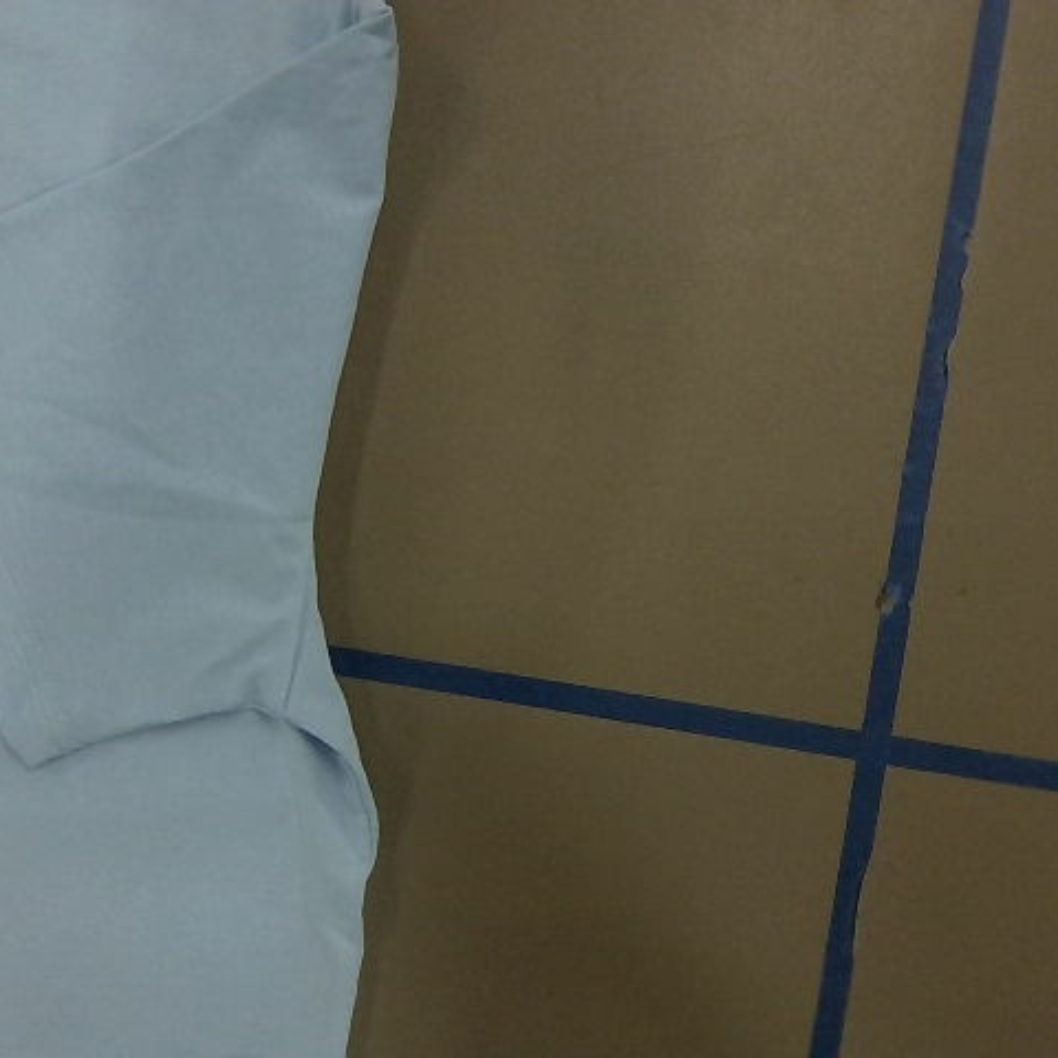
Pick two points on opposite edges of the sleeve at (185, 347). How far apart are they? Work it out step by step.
True size ≈ 17.6 cm
Endpoints: (111, 163), (301, 633)
Size in pixels = √((301 − 111)² + (633 − 163)²) = 507 px
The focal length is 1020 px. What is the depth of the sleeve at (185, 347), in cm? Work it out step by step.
Distance = focal length × true size / size in pixels = 1020 × 17.6 / 507 = 35.4 cm
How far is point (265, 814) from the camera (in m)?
0.34
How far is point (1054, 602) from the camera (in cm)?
34.2
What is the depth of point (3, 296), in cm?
35.1
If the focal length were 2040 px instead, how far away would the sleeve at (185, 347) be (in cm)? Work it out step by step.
Distance = focal length × true size / size in pixels = 2040 × 17.6 / 507 = 70.8 cm
